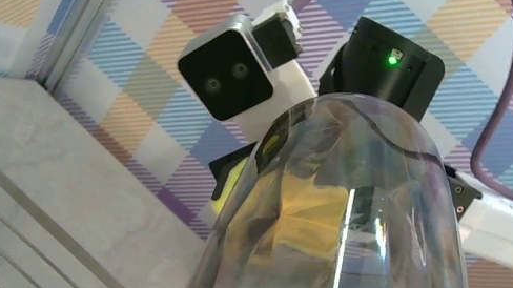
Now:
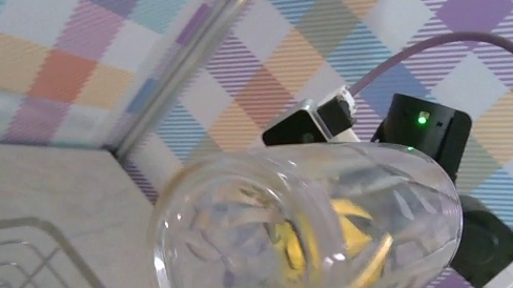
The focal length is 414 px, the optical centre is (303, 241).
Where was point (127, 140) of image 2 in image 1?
[56, 67]
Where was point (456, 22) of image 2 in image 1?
out of view
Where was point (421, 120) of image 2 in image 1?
moved
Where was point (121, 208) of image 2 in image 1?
[58, 140]
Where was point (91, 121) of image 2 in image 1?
[8, 42]
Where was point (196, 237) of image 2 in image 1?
moved
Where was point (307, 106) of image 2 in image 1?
moved
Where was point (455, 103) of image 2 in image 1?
out of view
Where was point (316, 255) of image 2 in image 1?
moved
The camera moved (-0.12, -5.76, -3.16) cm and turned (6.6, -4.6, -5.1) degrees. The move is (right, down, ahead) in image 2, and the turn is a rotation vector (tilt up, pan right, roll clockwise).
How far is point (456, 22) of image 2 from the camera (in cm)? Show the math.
Same point in image 1: out of view, so can't triangulate
Depth ≈ 67.5 cm
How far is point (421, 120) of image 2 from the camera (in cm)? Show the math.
Same point in image 1: it moved, so can't triangulate
Depth ≈ 32.9 cm
